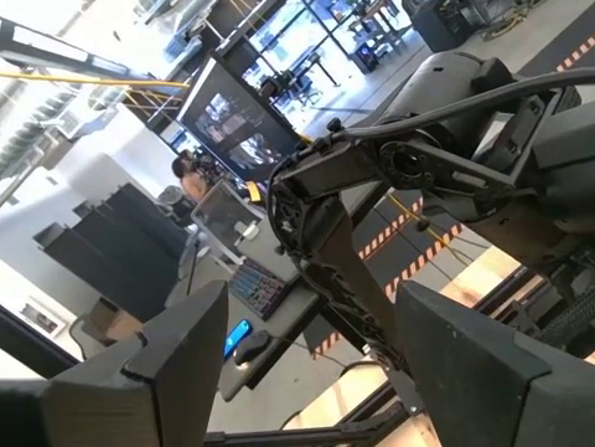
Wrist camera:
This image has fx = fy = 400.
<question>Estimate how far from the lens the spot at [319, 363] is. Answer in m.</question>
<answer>I'd estimate 2.569 metres.</answer>
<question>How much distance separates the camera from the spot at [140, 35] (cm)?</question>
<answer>It's roughly 426.1 centimetres from the lens.</answer>
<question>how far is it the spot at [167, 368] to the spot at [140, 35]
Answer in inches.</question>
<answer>Roughly 195.5 inches.</answer>
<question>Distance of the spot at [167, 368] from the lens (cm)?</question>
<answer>I'd estimate 6.2 centimetres.</answer>
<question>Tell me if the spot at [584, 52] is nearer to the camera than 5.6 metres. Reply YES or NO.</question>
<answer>YES</answer>
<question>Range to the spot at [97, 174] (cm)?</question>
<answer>Maybe 467.2 centimetres.</answer>
